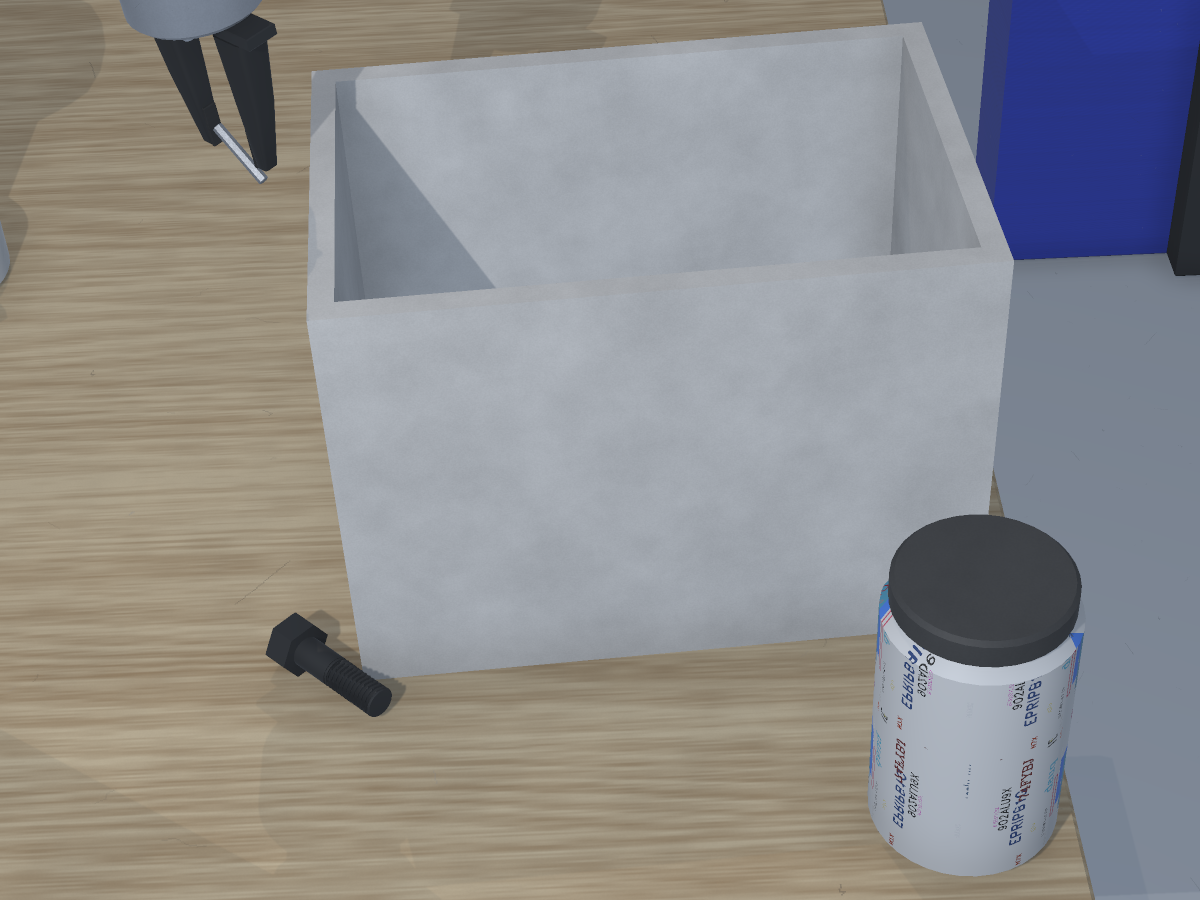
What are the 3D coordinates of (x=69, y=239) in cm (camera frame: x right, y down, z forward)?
(-32.6, -12.9, 136.3)

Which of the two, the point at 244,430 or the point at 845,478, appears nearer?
the point at 845,478

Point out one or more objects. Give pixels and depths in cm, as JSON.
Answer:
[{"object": "bolt", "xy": [325, 664], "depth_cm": 105.6}]

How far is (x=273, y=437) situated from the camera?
47.77 inches

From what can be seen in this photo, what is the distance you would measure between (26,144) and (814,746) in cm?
71.5

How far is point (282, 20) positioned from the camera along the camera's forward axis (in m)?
1.553

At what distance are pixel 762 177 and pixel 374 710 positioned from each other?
13.14 inches

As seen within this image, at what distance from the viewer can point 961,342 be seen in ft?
3.175

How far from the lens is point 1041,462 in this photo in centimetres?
239.6

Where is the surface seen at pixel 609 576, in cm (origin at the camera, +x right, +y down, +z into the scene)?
(0.4, 5.9, 104.2)

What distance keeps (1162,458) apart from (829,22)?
40.39 inches

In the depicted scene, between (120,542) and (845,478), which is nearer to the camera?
(845,478)

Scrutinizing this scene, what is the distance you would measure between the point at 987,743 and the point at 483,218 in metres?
0.393

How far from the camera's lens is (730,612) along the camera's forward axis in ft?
3.493

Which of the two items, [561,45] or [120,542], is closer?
[120,542]

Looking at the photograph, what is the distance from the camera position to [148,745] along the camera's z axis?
104.8cm

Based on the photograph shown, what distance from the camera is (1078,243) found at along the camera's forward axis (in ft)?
8.705

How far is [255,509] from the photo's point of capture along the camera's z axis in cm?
117.0
